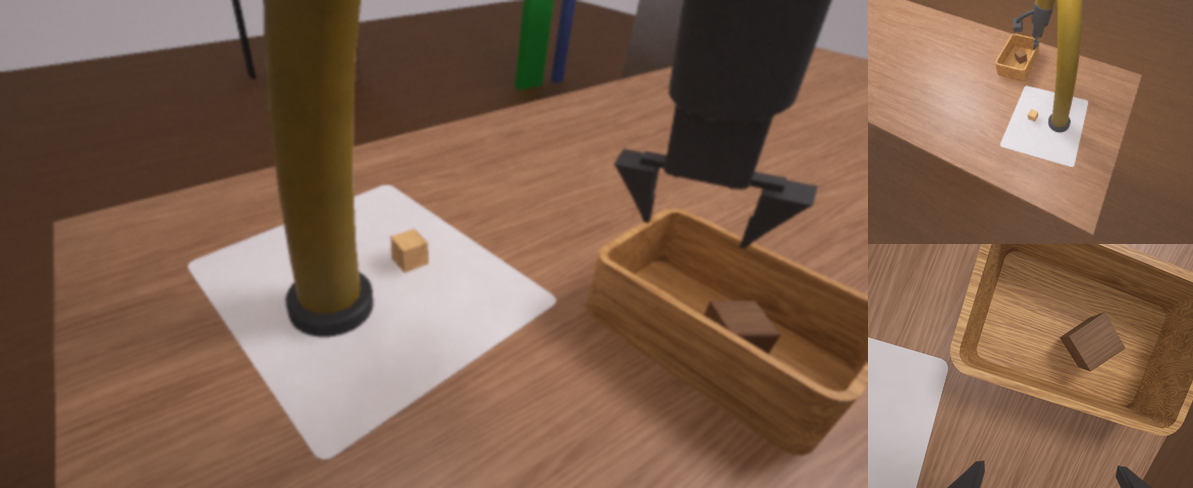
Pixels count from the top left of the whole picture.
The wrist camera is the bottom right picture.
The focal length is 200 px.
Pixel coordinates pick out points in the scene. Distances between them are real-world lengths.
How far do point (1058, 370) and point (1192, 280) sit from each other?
0.495ft

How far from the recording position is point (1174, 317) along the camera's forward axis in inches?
9.00

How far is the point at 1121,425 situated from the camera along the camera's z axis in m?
0.26

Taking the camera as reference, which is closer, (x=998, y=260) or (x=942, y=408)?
(x=998, y=260)

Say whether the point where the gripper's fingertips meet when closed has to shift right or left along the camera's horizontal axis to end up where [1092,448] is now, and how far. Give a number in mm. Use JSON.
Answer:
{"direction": "right", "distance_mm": 73}

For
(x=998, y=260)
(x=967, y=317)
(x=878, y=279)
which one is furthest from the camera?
(x=878, y=279)

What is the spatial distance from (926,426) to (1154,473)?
4.905 feet

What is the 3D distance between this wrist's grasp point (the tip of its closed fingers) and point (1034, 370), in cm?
15.2

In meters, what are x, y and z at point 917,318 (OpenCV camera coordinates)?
(-0.132, -0.055, 0.228)

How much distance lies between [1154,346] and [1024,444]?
207 mm

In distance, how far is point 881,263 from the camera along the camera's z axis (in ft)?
0.72

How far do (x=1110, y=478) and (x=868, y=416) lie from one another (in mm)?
319

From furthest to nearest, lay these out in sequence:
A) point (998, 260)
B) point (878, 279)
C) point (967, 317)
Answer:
point (878, 279), point (998, 260), point (967, 317)

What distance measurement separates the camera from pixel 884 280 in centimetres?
22.2

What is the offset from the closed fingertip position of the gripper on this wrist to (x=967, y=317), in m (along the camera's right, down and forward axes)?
(-0.062, -0.090, 0.068)

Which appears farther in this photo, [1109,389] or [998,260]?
[1109,389]

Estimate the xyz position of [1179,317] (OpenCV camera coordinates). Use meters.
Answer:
(0.168, -0.055, 0.221)

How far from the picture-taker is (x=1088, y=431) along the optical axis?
0.26 meters

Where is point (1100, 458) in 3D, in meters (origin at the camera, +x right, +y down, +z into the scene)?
(0.094, 0.123, 0.262)

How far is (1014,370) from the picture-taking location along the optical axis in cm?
23.8

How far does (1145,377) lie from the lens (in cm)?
24.5

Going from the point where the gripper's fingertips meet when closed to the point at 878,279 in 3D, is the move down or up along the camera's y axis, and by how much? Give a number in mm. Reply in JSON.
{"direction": "up", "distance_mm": 147}

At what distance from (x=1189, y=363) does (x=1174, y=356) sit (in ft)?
0.07

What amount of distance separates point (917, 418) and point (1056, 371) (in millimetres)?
181

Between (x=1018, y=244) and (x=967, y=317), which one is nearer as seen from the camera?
(x=967, y=317)

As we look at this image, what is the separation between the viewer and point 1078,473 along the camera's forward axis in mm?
263

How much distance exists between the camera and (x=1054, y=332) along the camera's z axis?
0.777 feet
